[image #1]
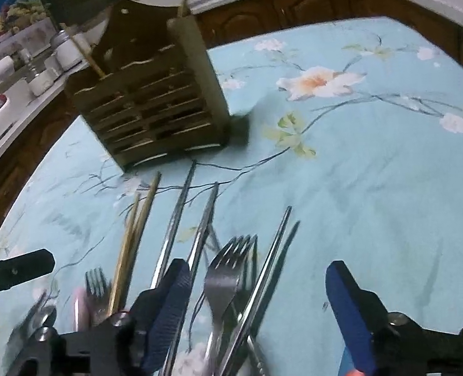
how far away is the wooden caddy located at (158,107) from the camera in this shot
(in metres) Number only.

0.268

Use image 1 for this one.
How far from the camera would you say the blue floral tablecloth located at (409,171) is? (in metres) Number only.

0.180

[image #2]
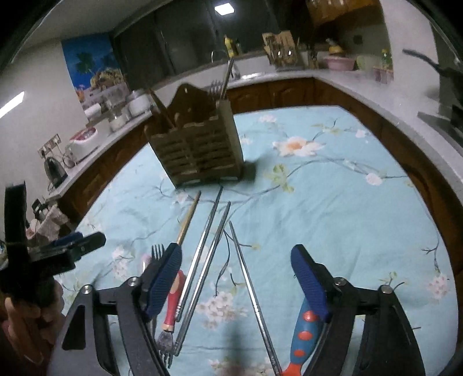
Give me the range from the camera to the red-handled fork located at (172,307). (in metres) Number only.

0.168

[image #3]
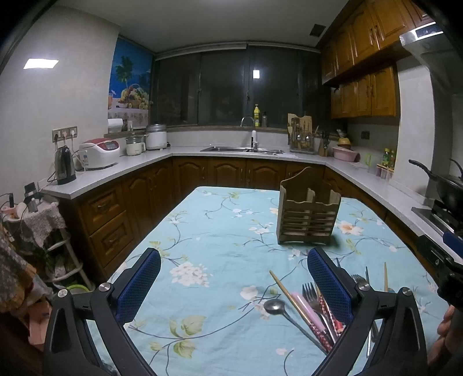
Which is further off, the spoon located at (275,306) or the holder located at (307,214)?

holder

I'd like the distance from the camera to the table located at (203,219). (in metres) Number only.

0.532

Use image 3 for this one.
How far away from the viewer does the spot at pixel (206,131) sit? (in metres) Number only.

2.010

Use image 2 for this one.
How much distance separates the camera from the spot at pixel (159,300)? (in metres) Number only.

0.073

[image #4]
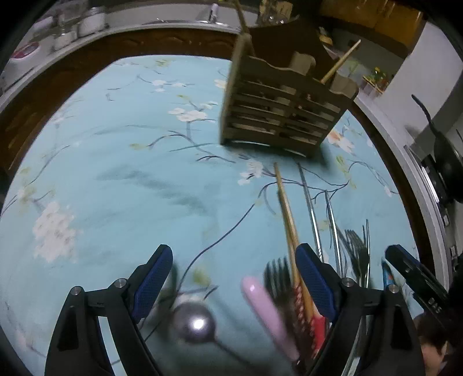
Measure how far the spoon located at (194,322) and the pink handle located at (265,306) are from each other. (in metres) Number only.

0.060

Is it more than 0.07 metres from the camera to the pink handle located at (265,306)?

Yes

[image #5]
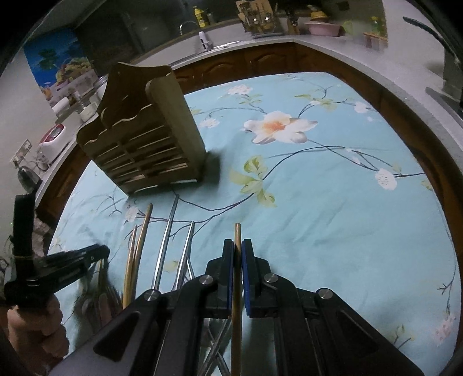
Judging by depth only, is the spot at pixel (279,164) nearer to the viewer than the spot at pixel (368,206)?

No

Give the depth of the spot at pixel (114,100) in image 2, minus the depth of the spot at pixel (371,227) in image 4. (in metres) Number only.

1.359

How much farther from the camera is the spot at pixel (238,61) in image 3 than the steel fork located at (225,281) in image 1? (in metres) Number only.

1.608

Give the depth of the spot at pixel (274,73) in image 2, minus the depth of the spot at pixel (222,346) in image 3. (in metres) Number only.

1.070

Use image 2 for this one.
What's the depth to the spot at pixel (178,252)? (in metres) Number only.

0.110

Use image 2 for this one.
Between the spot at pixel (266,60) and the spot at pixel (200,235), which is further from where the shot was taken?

spot at pixel (266,60)

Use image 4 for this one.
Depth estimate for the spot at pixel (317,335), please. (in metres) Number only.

0.115

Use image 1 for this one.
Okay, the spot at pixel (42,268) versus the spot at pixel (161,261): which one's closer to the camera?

spot at pixel (42,268)

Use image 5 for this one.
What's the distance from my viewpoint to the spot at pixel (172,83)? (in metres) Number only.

0.162

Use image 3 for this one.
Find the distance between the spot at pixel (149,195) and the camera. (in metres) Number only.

1.320

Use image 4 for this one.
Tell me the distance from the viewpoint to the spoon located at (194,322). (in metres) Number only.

0.113

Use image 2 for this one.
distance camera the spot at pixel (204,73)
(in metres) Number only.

1.548

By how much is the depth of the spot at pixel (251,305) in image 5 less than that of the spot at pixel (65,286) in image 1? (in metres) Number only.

0.164

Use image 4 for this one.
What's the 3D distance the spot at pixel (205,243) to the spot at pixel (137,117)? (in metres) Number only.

0.198

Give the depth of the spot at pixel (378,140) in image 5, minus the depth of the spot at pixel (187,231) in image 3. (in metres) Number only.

-0.285

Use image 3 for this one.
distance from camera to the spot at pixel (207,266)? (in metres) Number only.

0.353

